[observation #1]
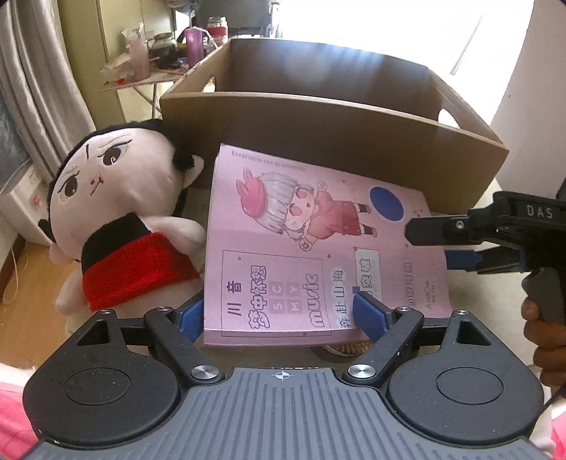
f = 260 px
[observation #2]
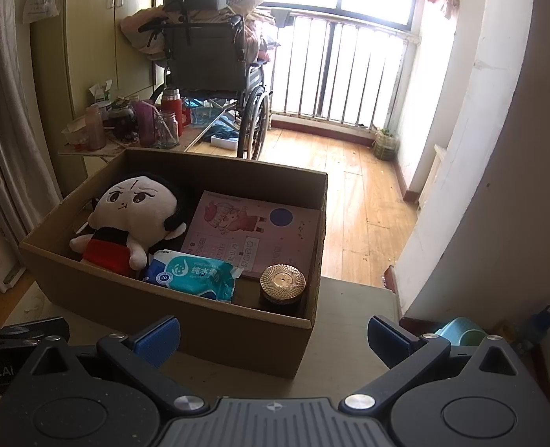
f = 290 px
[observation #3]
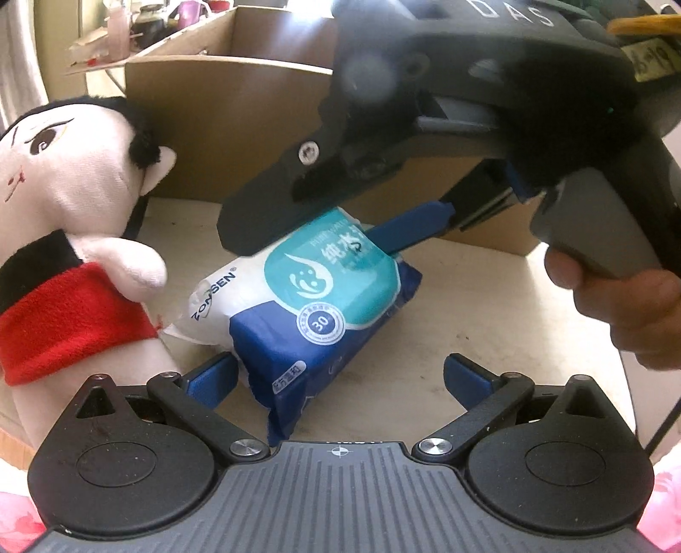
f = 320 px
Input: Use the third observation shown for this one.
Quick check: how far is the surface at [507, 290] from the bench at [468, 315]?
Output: Around 5.2 centimeters, point to point.
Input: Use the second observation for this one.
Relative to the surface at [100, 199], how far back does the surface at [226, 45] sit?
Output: Roughly 75.2 centimeters farther from the camera.
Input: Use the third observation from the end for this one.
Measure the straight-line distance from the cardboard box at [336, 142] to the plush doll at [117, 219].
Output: Straight line: 17.2 centimeters.
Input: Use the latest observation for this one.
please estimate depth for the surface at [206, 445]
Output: Maybe 6.1 centimeters.
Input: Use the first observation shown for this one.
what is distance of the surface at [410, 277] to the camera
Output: Maybe 16.5 centimeters.
